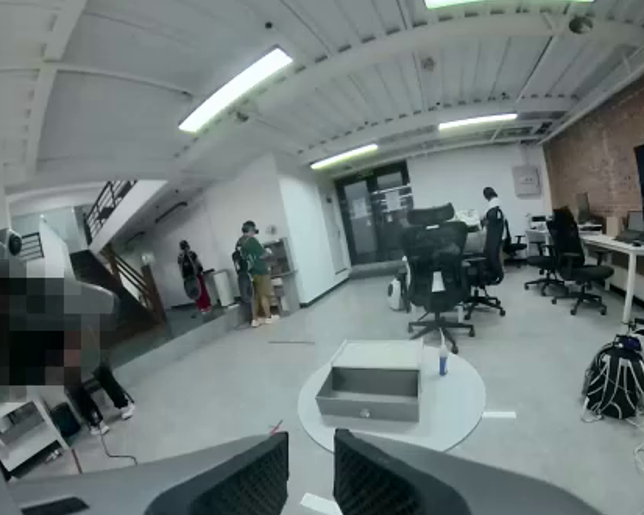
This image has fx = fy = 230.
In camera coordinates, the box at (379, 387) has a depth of 0.53m.
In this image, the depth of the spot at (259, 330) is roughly 3.34m.
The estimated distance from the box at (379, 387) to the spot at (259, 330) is 3.10m.
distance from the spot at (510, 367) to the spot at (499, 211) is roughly 1.70m
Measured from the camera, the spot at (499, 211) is 2.28m away.
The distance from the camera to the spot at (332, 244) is 5.45m.
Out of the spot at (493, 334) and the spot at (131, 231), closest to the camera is the spot at (493, 334).
